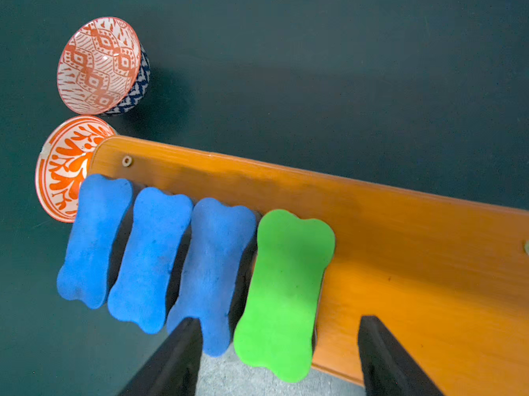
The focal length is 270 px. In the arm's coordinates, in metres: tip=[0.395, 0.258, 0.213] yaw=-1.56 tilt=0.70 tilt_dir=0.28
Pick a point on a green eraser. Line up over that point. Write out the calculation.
Green eraser: pixel (284, 294)
Going straight down, the gripper lands at: (295, 314)
Gap right in the picture ≈ -0.006 m
Gap up in the picture ≈ 0.009 m
Picture right, in the arm's axes = (cos(yaw), sin(yaw)) = (cos(-1.56), sin(-1.56)) = (0.011, -1.000)
Picture up, in the arm's axes = (-sin(yaw), cos(yaw)) = (1.000, 0.011)
Move = gap right × picture right + gap up × picture up = -0.006 × (0.011, -1.000) + 0.009 × (1.000, 0.011) = (0.009, 0.006) m
Goal = tip + move = (0.395, 0.258) + (0.009, 0.006) = (0.404, 0.264) m
Length of the move = √(0.009² + 0.006²) = 0.011 m
Lined up already (within 0.02 m)? 0.011 < 0.02, so yes
